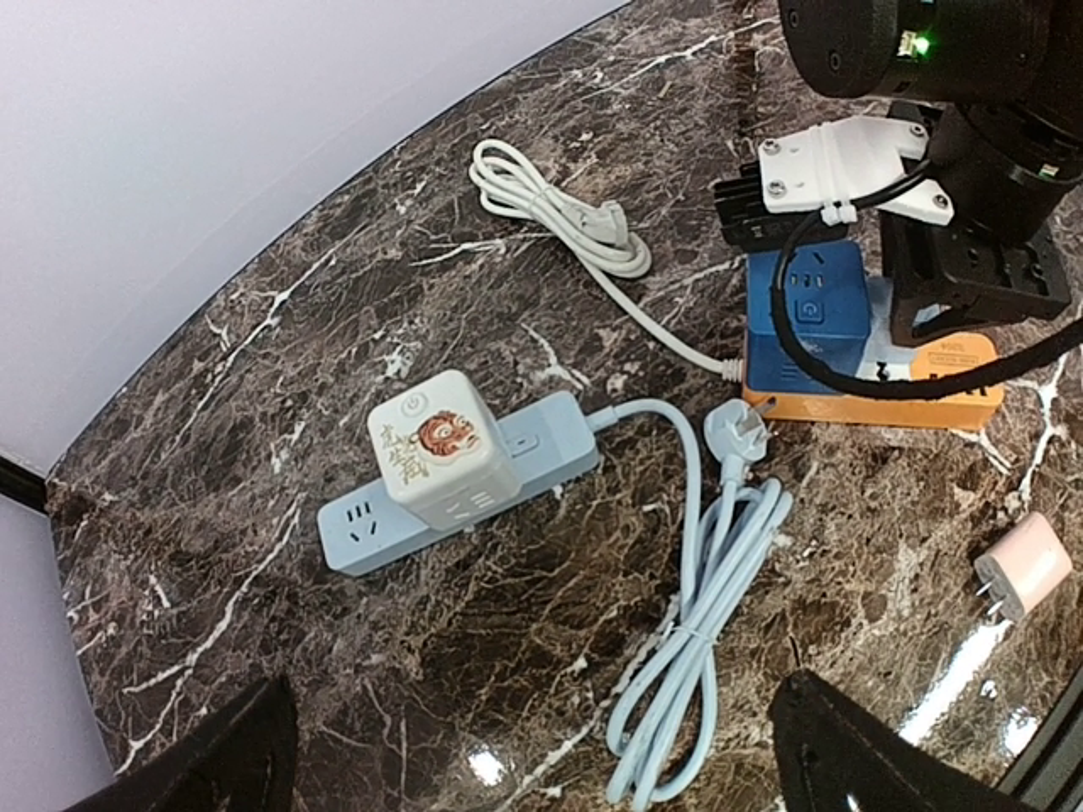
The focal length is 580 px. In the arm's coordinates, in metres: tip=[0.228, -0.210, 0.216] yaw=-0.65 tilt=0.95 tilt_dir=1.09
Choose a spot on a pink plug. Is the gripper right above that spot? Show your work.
Pink plug: pixel (1021, 562)
Where the gripper would land: (627, 707)
Offset right in the image ~ 0.211 m
Offset up in the image ~ 0.036 m
Image right, in the arm's axes = (cos(yaw), sin(yaw)) = (cos(-0.65), sin(-0.65)) = (0.796, -0.605)
Image up, in the arm's axes = (-sin(yaw), cos(yaw)) = (0.605, 0.796)
Move = offset right * image right + offset up * image up = 0.211 * (0.796, -0.605) + 0.036 * (0.605, 0.796) = (0.190, -0.099) m
Target = tip + move = (0.228, -0.210) + (0.190, -0.099) = (0.418, -0.309) m
Distance to move = sqrt(0.190**2 + (-0.099)**2) = 0.214 m
Lined up (within 0.02 m)? 0.214 >= 0.02, so no
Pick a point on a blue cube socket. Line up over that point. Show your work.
Blue cube socket: pixel (824, 279)
Where the gripper would land: (627, 707)
Offset right in the image ~ 0.116 m
Offset up in the image ~ 0.175 m
Image right, in the arm's axes = (cos(yaw), sin(yaw)) = (cos(-0.65), sin(-0.65)) = (0.796, -0.605)
Image up, in the arm's axes = (-sin(yaw), cos(yaw)) = (0.605, 0.796)
Move = offset right * image right + offset up * image up = 0.116 * (0.796, -0.605) + 0.175 * (0.605, 0.796) = (0.198, 0.069) m
Target = tip + move = (0.228, -0.210) + (0.198, 0.069) = (0.426, -0.141) m
Distance to move = sqrt(0.198**2 + 0.069**2) = 0.210 m
Lined up to begin with (within 0.02 m)? 0.210 >= 0.02, so no
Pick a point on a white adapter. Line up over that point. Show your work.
White adapter: pixel (437, 440)
Where the gripper would land: (627, 707)
Offset right in the image ~ -0.077 m
Offset up in the image ~ 0.121 m
Image right, in the arm's axes = (cos(yaw), sin(yaw)) = (cos(-0.65), sin(-0.65)) = (0.796, -0.605)
Image up, in the arm's axes = (-sin(yaw), cos(yaw)) = (0.605, 0.796)
Move = offset right * image right + offset up * image up = -0.077 * (0.796, -0.605) + 0.121 * (0.605, 0.796) = (0.012, 0.143) m
Target = tip + move = (0.228, -0.210) + (0.012, 0.143) = (0.240, -0.067) m
Distance to move = sqrt(0.012**2 + 0.143**2) = 0.144 m
Lined up to begin with (within 0.02 m)? 0.144 >= 0.02, so no
